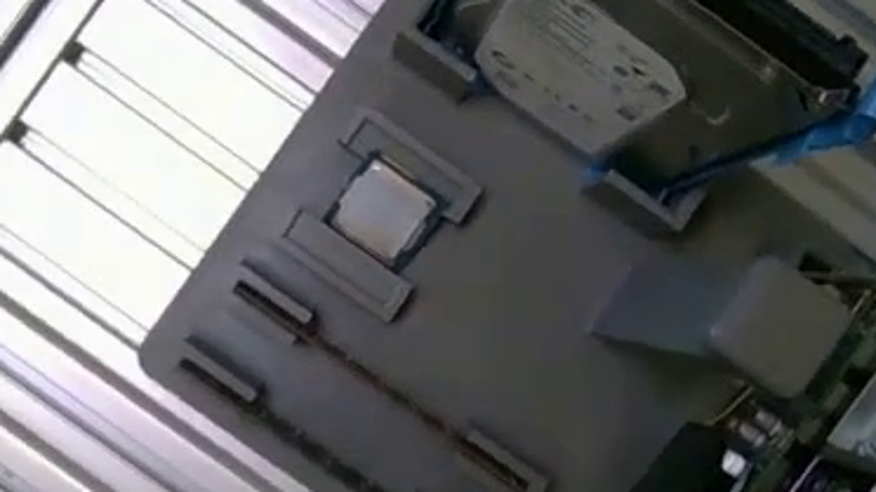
How do the chip at (380, 205) and the drive at (608, 48) compare, which is closer to the camera? Answer in a sentence.
=> From the camera's viewpoint, the closer of the chip at (380, 205) and the drive at (608, 48) is the drive.
Give your best guess for how wide the chip at (380, 205) is. Answer in a sentence.
=> The span of the chip at (380, 205) from edge to edge is 3.6 cm.
Estimate, in the real 3D scene, the distance from the chip at (380, 205) to the drive at (608, 48). Answer in a sentence.
=> The real-world distance between the chip at (380, 205) and the drive at (608, 48) is approximately 11.9 cm.
